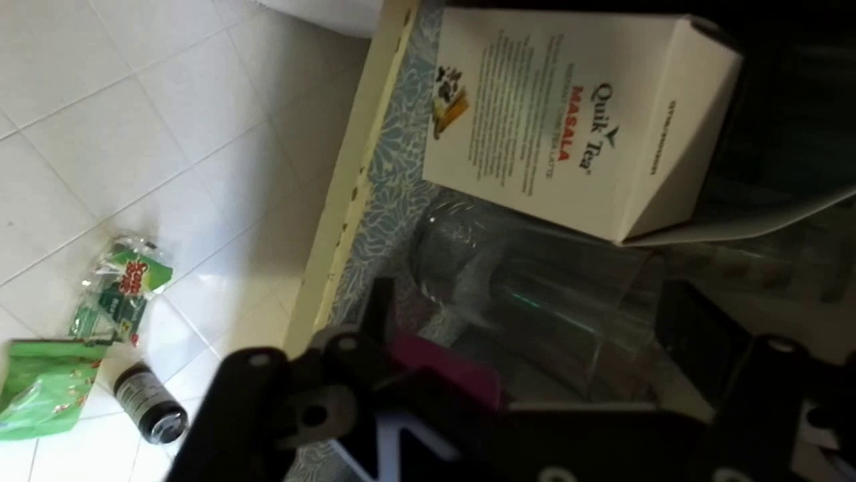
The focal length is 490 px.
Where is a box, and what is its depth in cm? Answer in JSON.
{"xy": [584, 96], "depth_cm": 21.8}
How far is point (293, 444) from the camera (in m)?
0.113
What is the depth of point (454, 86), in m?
0.267
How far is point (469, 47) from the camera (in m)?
0.257
